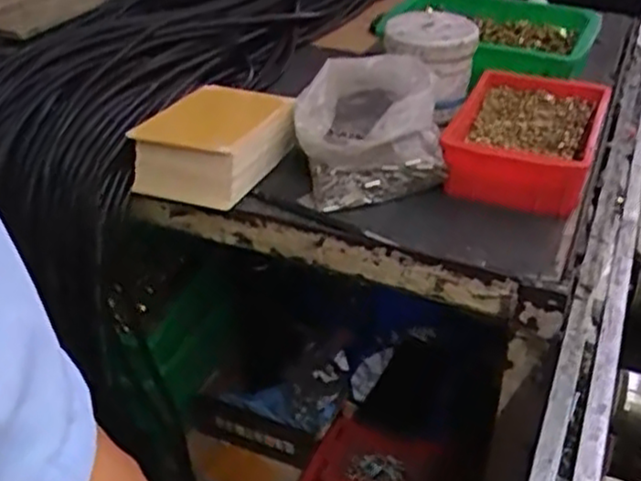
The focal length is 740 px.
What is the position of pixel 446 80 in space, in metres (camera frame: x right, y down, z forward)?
(0.127, -0.161, 0.739)

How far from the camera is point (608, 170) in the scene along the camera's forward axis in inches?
29.43

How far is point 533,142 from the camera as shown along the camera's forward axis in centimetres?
69.6

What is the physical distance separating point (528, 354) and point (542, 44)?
0.425 metres

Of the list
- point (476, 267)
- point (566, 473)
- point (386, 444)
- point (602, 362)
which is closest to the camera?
point (566, 473)

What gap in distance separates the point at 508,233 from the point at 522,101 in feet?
0.521

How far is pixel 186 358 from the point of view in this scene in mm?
951

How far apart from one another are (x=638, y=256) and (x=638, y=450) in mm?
175

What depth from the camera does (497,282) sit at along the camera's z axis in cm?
58.0

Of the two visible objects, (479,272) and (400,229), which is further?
(400,229)

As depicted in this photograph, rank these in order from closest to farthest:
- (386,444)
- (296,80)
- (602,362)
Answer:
(602,362), (386,444), (296,80)

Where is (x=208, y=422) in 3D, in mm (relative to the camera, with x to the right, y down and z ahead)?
(-144, 234, 949)

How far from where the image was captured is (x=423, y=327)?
978 millimetres

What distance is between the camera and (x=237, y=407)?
3.031 feet

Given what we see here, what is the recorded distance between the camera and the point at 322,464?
837mm

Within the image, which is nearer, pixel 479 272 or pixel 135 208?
pixel 479 272

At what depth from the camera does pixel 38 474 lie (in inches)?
13.00

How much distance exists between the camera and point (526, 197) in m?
0.671

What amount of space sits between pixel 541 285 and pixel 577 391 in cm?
9.7

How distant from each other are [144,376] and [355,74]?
1.244 ft

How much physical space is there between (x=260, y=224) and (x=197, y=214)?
0.210 feet

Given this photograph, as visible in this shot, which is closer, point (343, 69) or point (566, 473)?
point (566, 473)

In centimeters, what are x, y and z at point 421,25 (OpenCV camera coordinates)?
(10.3, -22.0, 74.9)
